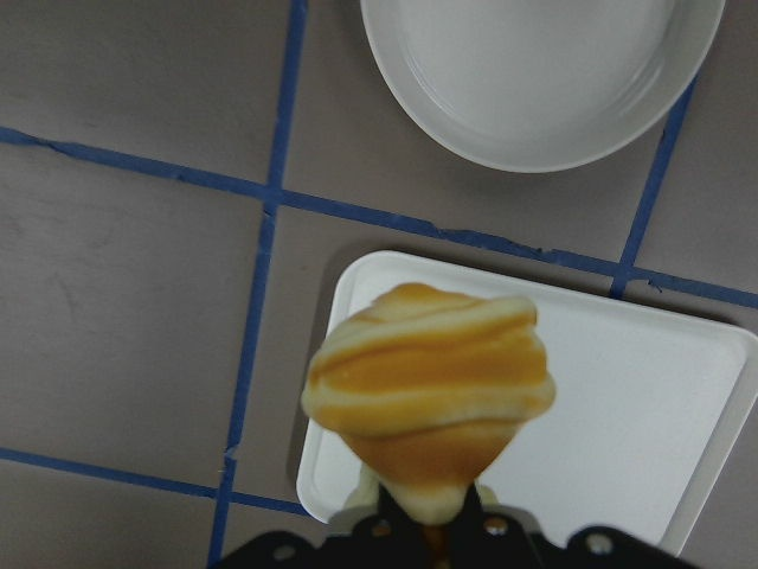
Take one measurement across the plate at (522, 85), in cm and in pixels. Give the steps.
Real span ≈ 17.9 cm
Edge pixels: (389, 85), (686, 85)
Apparent span = 686 - 389 = 297 px
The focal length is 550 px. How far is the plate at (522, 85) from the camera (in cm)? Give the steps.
Distance from the camera = focal length × real span / apparent span = 550 × 17.9 / 297 = 33.1 cm
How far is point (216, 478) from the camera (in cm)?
43.5
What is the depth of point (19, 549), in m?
0.46
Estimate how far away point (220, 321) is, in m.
0.40
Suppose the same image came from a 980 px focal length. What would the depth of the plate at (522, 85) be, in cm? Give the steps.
Distance from the camera = focal length × real span / apparent span = 980 × 17.9 / 297 = 59.1 cm
